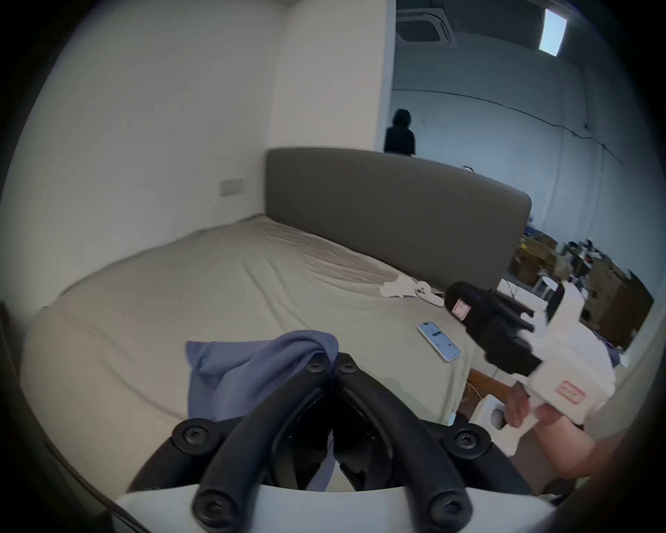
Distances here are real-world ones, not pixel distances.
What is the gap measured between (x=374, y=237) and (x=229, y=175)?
102.3 centimetres

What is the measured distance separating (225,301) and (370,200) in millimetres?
693

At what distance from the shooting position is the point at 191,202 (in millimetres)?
969

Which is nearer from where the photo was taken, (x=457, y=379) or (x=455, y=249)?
(x=457, y=379)

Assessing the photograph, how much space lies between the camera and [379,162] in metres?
0.714

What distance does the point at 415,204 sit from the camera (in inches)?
27.29

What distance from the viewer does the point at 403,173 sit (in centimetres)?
67.3

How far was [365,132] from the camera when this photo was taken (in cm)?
75.6

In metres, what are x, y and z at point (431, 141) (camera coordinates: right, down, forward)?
(1.922, -2.481, 3.054)

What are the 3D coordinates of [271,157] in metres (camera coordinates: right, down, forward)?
(-0.391, -0.693, 1.077)

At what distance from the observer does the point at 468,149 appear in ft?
8.848

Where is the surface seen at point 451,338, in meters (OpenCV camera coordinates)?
(0.390, 0.235, 0.551)

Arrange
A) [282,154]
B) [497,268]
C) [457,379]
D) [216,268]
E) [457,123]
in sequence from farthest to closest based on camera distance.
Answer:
[457,123] → [282,154] → [216,268] → [497,268] → [457,379]

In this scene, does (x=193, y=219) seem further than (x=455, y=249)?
Yes

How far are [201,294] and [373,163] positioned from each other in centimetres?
84.3

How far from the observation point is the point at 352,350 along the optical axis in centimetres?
50.3

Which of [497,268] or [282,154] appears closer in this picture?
[497,268]

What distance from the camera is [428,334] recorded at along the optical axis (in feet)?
1.836

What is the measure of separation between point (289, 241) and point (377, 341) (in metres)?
0.734

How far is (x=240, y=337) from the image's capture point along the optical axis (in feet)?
1.619

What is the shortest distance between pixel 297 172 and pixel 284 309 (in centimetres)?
75.8

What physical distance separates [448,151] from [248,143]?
3.621m

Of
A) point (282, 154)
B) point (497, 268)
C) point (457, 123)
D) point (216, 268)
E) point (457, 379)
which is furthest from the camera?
point (457, 123)
